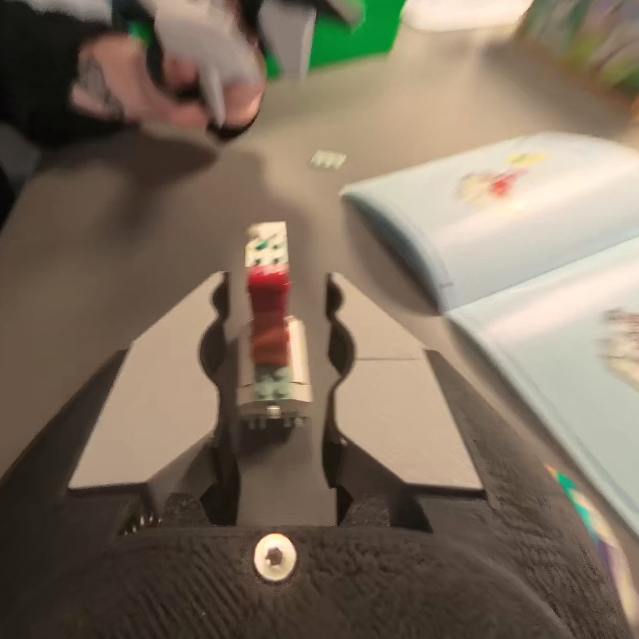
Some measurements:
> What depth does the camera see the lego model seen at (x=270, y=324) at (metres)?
That's 0.153m.
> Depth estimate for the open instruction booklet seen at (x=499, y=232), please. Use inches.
I'd say 9.0in.
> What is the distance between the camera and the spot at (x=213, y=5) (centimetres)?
The camera is 20.5cm from the spot at (x=213, y=5).
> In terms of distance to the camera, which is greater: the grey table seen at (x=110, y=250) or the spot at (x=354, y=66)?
I'd go with the spot at (x=354, y=66).
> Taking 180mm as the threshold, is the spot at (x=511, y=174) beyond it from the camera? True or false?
true
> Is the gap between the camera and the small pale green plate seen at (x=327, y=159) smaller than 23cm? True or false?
false
